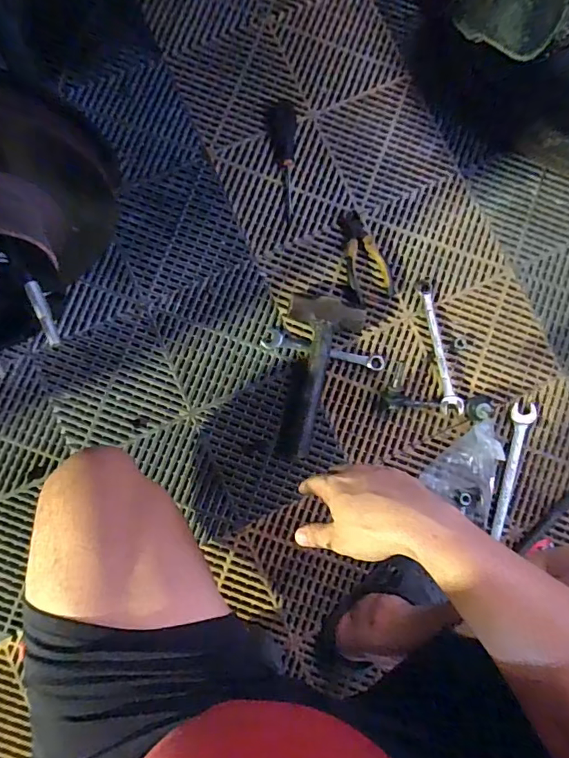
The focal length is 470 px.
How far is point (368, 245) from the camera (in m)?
0.78
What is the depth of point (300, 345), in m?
0.77
